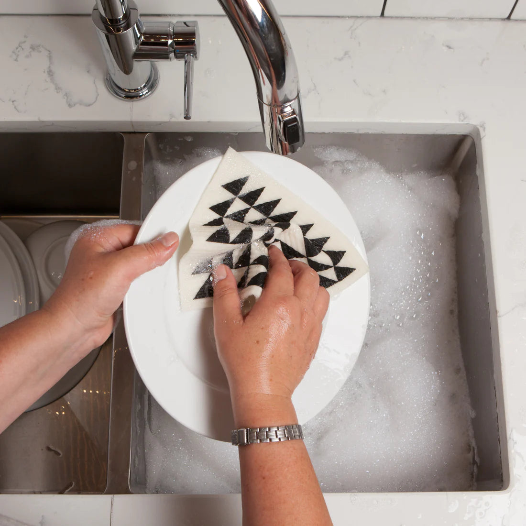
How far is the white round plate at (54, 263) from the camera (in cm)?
78.5
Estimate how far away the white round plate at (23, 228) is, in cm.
84.7
